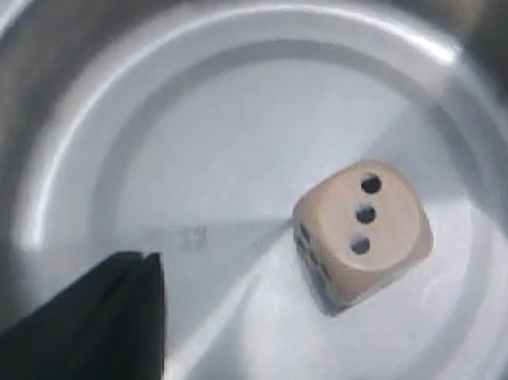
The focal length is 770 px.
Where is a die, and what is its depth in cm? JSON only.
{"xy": [360, 224], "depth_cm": 20.0}
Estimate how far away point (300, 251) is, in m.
0.222
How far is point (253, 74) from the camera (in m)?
0.242
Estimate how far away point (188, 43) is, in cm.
24.1
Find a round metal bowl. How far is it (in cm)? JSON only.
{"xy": [242, 35], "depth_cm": 24.6}
